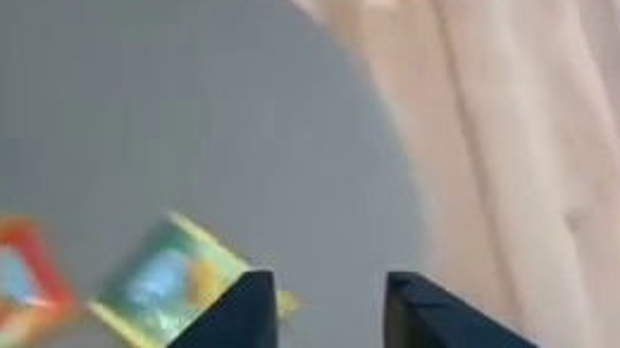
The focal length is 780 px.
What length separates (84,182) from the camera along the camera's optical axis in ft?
1.307

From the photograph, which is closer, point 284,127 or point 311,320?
point 311,320

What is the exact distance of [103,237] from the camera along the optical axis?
0.389m

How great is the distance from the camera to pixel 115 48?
43.0 centimetres

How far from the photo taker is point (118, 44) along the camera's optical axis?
1.412 feet

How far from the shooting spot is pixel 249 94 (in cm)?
42.7

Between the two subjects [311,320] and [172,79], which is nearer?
[311,320]

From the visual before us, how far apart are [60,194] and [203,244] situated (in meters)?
0.079

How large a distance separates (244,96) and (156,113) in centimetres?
4.9

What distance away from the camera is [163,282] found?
38.1 cm

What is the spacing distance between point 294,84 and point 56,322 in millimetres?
178

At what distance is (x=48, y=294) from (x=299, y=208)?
0.133 meters

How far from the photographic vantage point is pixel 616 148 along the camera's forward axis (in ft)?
1.442

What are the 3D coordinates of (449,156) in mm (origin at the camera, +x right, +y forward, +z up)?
(75, 427, 10)

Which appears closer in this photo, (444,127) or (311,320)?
(311,320)

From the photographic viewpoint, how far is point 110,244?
1.271 ft

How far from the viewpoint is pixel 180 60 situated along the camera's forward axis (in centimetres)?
43.1

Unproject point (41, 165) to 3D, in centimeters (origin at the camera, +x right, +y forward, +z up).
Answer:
(-14.1, 39.9, 0.4)

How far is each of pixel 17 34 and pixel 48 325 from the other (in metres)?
0.166

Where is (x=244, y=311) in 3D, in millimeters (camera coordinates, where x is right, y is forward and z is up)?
(-8, 91, -16)

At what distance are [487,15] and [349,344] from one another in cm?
21.2
